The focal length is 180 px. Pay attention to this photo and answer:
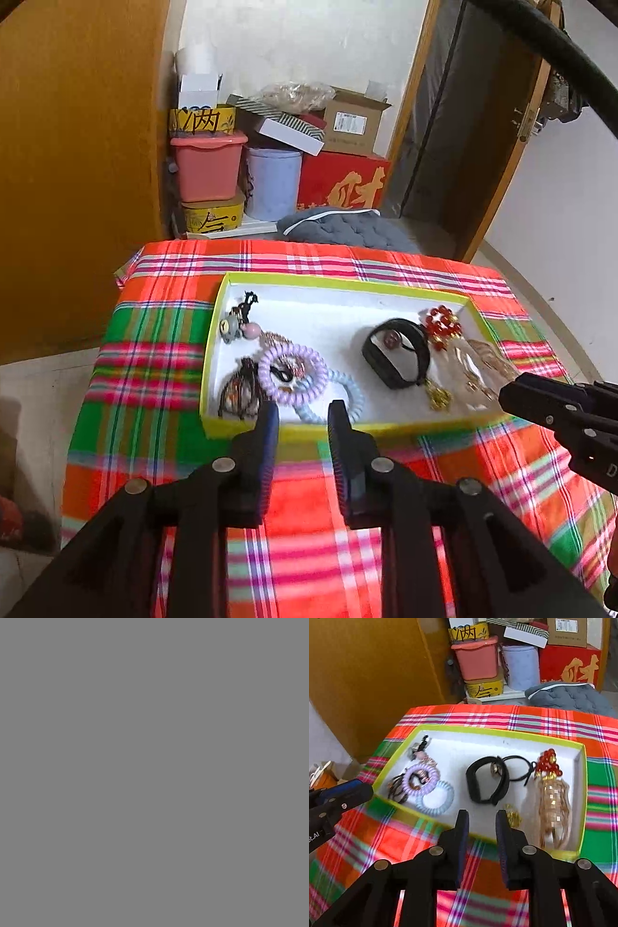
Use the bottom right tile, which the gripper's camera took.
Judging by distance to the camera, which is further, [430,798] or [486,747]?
[486,747]

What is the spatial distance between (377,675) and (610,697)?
171.0 centimetres

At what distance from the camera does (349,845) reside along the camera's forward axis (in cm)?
23.2

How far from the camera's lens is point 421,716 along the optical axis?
0.40 meters

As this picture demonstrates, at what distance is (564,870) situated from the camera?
0.06 m

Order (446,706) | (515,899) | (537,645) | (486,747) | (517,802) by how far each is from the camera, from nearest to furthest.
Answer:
(515,899), (517,802), (486,747), (446,706), (537,645)

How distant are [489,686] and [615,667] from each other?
1.27 meters

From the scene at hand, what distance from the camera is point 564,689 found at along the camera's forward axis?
69.7 centimetres

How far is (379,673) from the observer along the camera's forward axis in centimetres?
61.0

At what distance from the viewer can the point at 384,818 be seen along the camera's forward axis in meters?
0.25

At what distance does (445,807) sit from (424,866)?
166mm

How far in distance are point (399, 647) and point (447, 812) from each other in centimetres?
63.2

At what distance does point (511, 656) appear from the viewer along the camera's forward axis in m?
0.75

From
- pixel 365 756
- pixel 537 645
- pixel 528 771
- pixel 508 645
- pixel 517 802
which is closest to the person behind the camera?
pixel 517 802

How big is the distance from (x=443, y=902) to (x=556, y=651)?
43.34 inches

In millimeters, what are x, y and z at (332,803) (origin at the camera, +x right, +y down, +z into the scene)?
(-113, 26, 124)

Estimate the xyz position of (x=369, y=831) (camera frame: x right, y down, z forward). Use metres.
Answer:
(-0.145, 0.089, 0.240)

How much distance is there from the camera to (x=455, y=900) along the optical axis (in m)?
0.16

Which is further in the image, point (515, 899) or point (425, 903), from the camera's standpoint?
point (515, 899)

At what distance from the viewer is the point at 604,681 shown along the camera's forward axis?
1.09 m

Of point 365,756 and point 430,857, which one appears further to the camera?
point 365,756

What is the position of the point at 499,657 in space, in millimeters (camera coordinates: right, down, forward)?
(180, -613, 814)

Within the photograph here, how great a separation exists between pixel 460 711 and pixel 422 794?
202 millimetres
